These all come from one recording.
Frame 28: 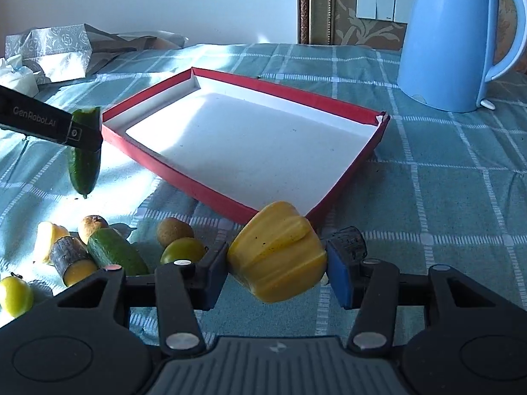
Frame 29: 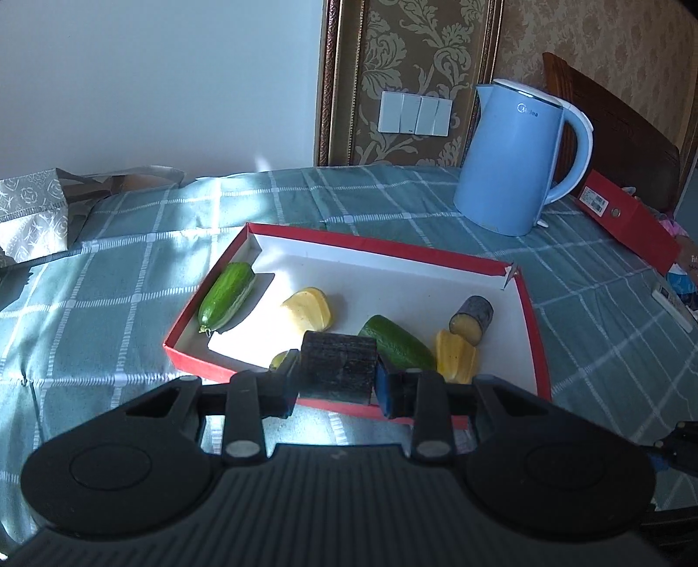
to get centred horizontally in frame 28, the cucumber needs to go right.
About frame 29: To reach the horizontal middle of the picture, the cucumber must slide right.
